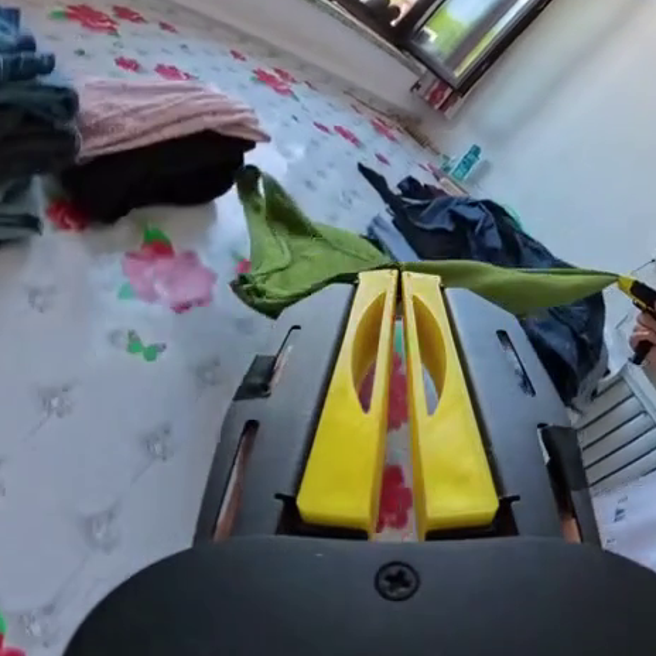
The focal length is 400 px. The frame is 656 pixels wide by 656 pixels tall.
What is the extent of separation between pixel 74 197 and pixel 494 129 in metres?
2.333

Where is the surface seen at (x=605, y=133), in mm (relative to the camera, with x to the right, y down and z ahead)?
(1485, -1042, 1627)

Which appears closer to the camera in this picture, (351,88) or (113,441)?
(113,441)

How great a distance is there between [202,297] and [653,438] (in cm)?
220.1

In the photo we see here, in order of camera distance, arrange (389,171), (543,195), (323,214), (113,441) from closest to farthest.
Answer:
(113,441) → (323,214) → (389,171) → (543,195)

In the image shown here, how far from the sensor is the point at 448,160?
7.442 feet

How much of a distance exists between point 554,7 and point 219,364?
2.685 meters

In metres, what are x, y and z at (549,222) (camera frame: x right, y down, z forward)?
(1.232, -0.578, 1.940)

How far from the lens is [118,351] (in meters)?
0.466

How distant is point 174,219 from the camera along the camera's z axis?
0.660m

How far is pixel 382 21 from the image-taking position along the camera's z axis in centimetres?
190.0

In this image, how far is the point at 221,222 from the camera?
2.394 feet

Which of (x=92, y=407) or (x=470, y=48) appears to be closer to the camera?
(x=92, y=407)

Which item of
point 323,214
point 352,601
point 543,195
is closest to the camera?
point 352,601

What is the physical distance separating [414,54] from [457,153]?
69.1 centimetres

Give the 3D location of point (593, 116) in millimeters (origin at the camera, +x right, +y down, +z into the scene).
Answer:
(1437, -1157, 1655)

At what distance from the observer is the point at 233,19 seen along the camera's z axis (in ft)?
4.613

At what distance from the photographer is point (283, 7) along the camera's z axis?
56.43 inches

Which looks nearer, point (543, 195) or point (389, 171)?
point (389, 171)

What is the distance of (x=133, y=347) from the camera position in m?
0.482

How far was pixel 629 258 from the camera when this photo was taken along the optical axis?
5.374 ft

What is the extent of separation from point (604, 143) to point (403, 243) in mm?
1558

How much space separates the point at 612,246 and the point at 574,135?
26.95 inches
